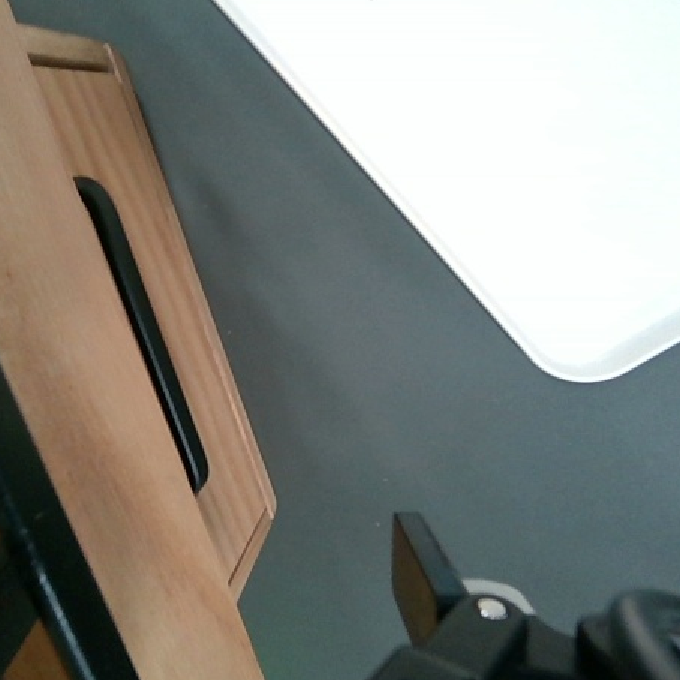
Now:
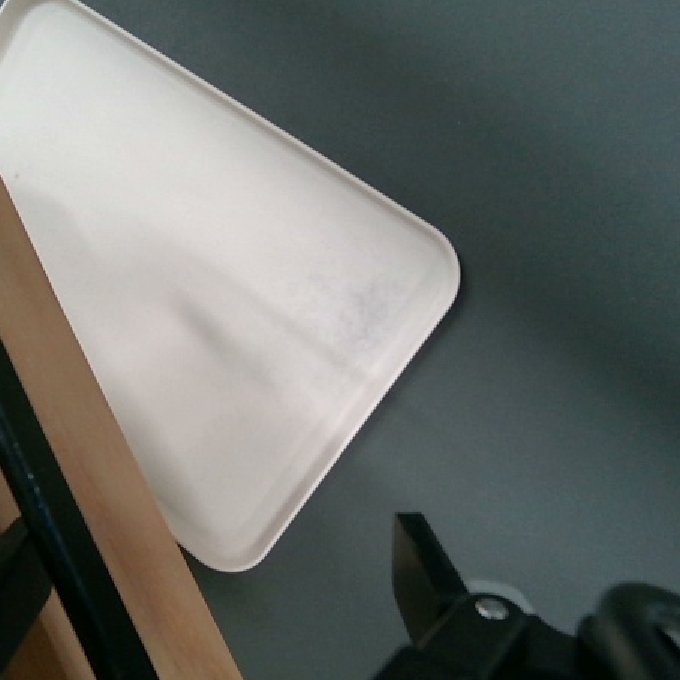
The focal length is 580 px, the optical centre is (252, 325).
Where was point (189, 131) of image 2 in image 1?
out of view
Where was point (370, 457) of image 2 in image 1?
out of view
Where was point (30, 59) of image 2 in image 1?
out of view
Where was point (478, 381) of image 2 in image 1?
out of view
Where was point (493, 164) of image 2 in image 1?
out of view
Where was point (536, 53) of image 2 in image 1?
out of view
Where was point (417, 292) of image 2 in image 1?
out of view
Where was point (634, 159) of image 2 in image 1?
out of view
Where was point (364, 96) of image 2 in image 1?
out of view
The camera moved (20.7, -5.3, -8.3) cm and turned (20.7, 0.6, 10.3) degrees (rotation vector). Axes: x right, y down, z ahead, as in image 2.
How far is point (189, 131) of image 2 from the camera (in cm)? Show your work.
Match in image 1: out of view, so can't triangulate
Depth ≈ 39.3 cm
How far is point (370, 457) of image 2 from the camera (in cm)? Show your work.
Match in image 1: out of view, so can't triangulate
Depth ≈ 37.2 cm
